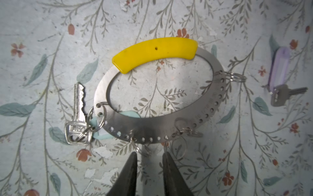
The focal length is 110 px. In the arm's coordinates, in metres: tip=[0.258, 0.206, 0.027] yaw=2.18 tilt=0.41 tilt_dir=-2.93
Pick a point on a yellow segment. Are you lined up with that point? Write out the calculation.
Yellow segment: at (154, 51)
Where the gripper would land: (146, 146)
Offset right in the image ~ 0.008 m
Offset up in the image ~ 0.088 m
Image right, in the arm's axes = (cos(yaw), sin(yaw)) = (cos(2.18), sin(2.18)) = (-0.572, 0.820)
Image up, in the arm's axes = (-sin(yaw), cos(yaw)) = (-0.820, -0.572)
Move = offset right * image right + offset up * image up = 0.008 * (-0.572, 0.820) + 0.088 * (-0.820, -0.572) = (-0.077, -0.044) m
Target = tip + move = (0.258, 0.206) + (-0.077, -0.044) = (0.181, 0.162) m
Length of the move = sqrt((-0.077)**2 + (-0.044)**2) = 0.089 m
Lined up (within 0.02 m)? 0.089 >= 0.02, so no
